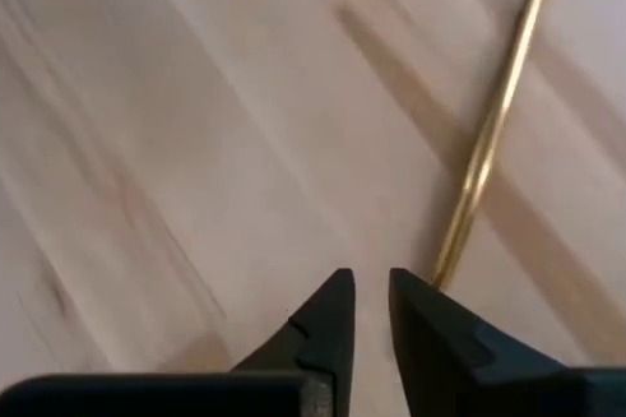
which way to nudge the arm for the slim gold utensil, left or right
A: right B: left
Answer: A
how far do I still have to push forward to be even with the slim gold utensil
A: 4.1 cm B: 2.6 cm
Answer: A
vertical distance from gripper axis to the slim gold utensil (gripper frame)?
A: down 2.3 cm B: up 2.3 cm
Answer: B
